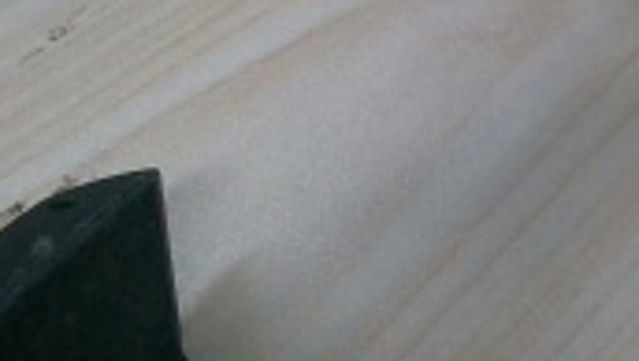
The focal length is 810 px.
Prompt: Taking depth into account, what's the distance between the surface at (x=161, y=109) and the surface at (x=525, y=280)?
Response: Roughly 0.056 m.

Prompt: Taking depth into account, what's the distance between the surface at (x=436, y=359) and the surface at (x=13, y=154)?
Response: Roughly 0.064 m.

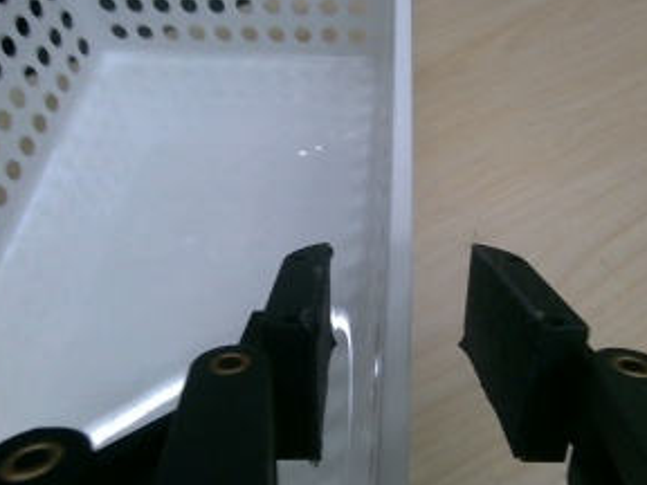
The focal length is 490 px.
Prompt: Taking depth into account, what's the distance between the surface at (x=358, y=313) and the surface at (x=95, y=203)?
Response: Roughly 0.131 m.

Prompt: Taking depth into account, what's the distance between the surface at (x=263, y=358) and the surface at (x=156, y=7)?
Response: Roughly 0.246 m.

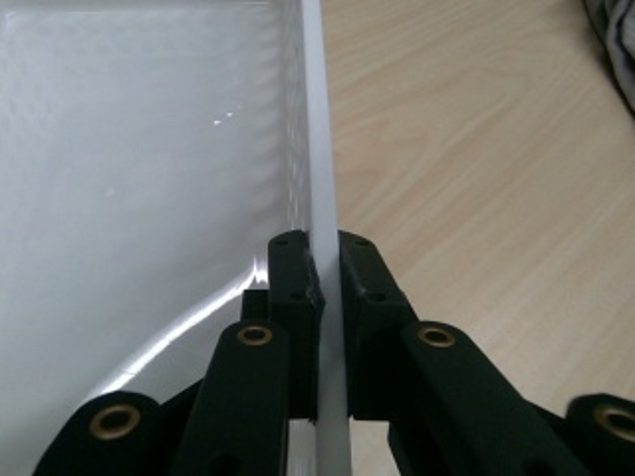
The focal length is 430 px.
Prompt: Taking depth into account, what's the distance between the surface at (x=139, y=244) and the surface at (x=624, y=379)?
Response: Roughly 0.231 m.

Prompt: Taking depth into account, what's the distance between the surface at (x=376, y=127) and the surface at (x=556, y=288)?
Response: Roughly 0.124 m.

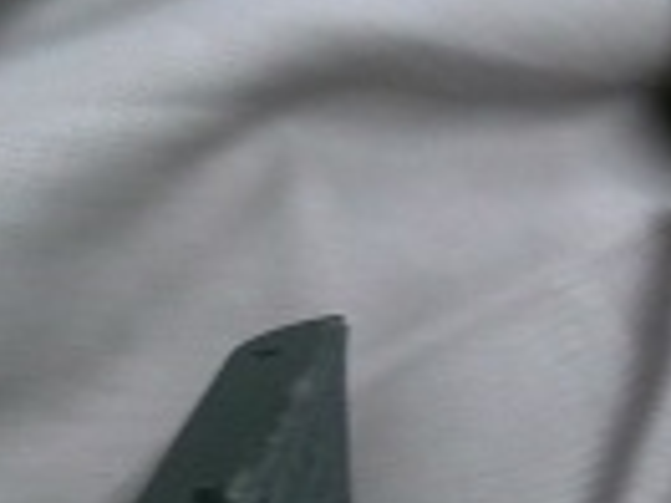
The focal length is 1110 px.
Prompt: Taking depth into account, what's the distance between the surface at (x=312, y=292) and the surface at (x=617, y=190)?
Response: Roughly 0.052 m.

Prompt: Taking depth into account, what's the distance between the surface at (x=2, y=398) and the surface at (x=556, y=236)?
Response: Roughly 0.079 m.

